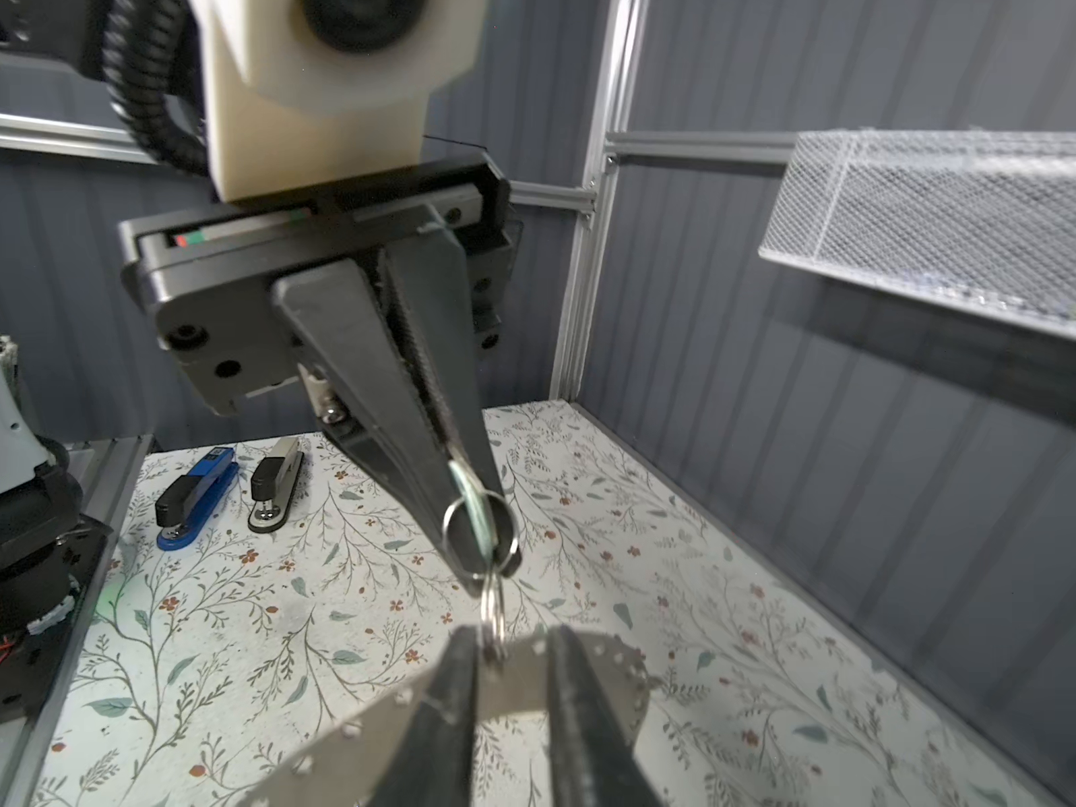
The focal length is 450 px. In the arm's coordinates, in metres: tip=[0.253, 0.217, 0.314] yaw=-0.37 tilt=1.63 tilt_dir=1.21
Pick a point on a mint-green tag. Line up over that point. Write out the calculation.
Mint-green tag: at (471, 502)
Spot straight below the gripper: (508, 654)
Gap right in the image ≈ -0.013 m
Gap up in the image ≈ 0.019 m
Image right, in the arm's axes = (cos(yaw), sin(yaw)) = (cos(-0.37), sin(-0.37)) = (0.932, -0.362)
Image up, in the arm's axes = (-sin(yaw), cos(yaw)) = (0.362, 0.932)
Move = gap right × image right + gap up × image up = -0.013 × (0.932, -0.362) + 0.019 × (0.362, 0.932) = (-0.005, 0.022) m
Goal = tip + move = (0.253, 0.217) + (-0.005, 0.022) = (0.248, 0.239) m
Distance to move = √((-0.005)² + 0.022²) = 0.023 m
Lined up before moving (within 0.02 m)? 0.023 ≥ 0.02, so no
